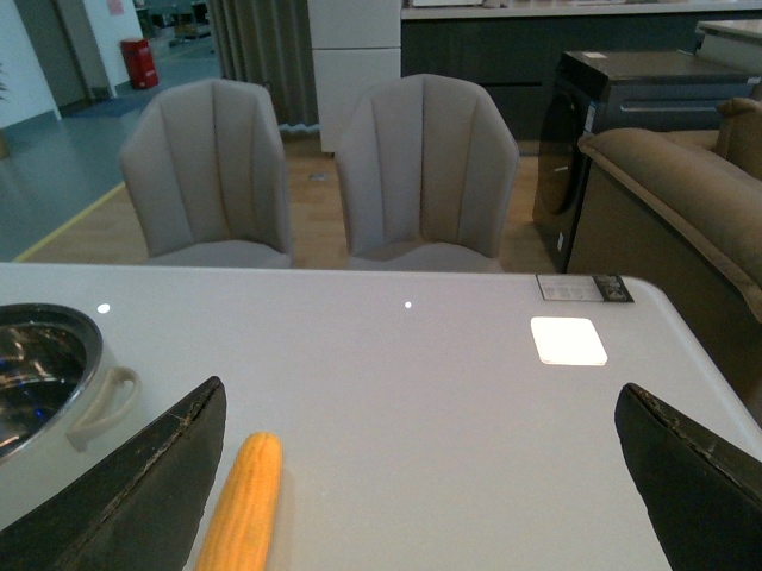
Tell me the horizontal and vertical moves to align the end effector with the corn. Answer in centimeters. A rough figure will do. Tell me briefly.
Slide 12 cm to the left and 27 cm down.

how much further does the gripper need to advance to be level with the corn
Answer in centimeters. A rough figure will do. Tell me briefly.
About 17 cm.

